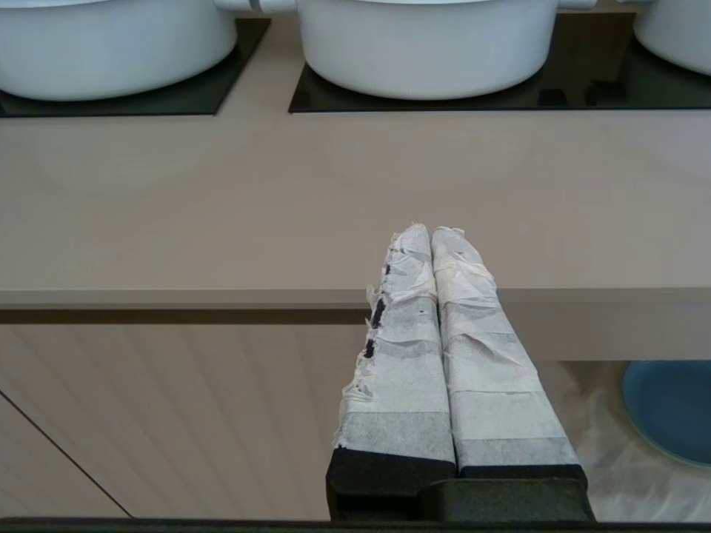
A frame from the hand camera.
viewer distance to the blue plate at (694, 410) (centimetres)	67.2
true distance the spot at pixel (264, 472) to the spot at pixel (199, 264) (centimetres)	27.5
the spot at pixel (199, 264) camera distance (centimetres)	35.7
Euclidean distance the spot at pixel (373, 79) to the spot at pixel (561, 93) (centimetres)	21.4
